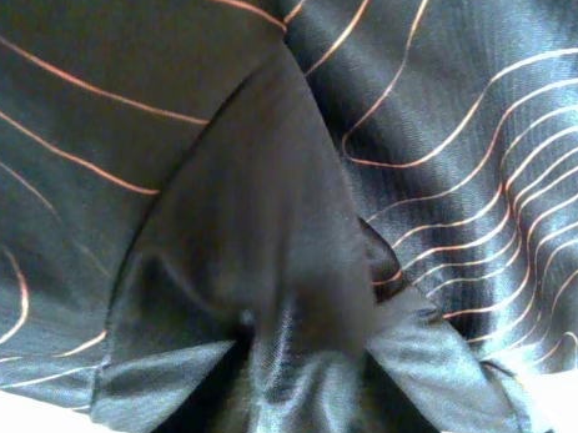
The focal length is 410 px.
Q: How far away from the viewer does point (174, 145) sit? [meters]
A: around 0.081 meters
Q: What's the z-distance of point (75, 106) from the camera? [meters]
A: around 0.073 meters
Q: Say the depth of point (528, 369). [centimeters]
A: around 13.5 centimeters
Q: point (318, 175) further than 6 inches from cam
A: no
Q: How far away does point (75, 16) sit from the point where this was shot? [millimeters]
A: around 68 millimeters
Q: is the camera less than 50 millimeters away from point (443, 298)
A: no
